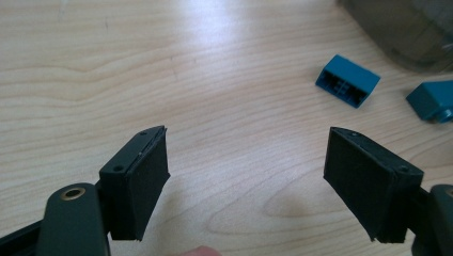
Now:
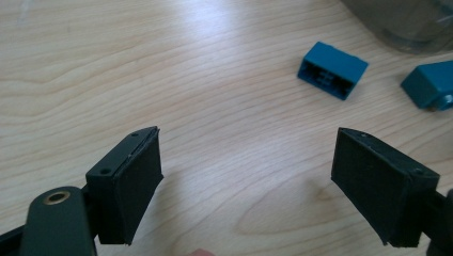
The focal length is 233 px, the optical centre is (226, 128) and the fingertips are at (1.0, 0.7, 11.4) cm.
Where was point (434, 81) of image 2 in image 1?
[436, 97]
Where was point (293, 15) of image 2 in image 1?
[311, 29]
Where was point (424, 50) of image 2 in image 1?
[428, 70]
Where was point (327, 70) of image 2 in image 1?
[344, 80]
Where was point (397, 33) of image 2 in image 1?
[405, 53]
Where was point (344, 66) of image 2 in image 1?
[360, 77]
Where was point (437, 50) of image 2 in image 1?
[439, 71]
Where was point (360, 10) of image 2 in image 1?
[372, 29]
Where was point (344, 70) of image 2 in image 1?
[359, 82]
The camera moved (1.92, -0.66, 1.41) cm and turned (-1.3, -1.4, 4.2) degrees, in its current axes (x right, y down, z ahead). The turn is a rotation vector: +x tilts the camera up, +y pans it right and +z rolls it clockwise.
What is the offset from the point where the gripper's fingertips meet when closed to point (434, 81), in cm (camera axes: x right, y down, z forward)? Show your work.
Match in image 1: (436, 97)
Lens distortion: small, but the point shifts too little to triangulate reliably
Estimated depth: about 12.1 cm
Right of the camera = (x - centre x) * depth / focal length = (434 - 226) * 12.1 / 233 = 10.8 cm
Down from the camera = (y - centre y) * depth / focal length = (81 - 128) * 12.1 / 233 = -2.4 cm
From the fingertips = (right, down, depth) - fingertips = (10.8, -2.4, 12.1) - (1.0, 0.7, 11.4) = (9.8, -3.1, 0.7) cm
Between the fingers? no
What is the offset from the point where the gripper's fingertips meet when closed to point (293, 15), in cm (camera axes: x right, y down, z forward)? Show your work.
Match in image 1: (311, 29)
Lens distortion: small
Without the rotation = (311, 29) rotated by (1.3, 1.4, -4.2) degrees = (311, 15)
Parallax in x = 311 - 293 = 18 px
Pixels from centre = 311 - 226 = 85 px
Depth = (focal length * move right - pixels from centre * move ahead) / parallax = (233 * 1.92 - 85 * 1.41) / 18 = (447.36 - 119.85) / 18 = 327.51 / 18 = 18.2 cm
Right of the camera = (x - centre x) * depth / focal length = (293 - 226) * 18.2 / 233 = 5.2 cm
Down from the camera = (y - centre y) * depth / focal length = (15 - 128) * 18.2 / 233 = -8.8 cm
From the fingertips = (right, down, depth) - fingertips = (5.2, -8.8, 18.2) - (1.0, 0.7, 11.4) = (4.2, -9.5, 6.8) cm
Between the fingers? no
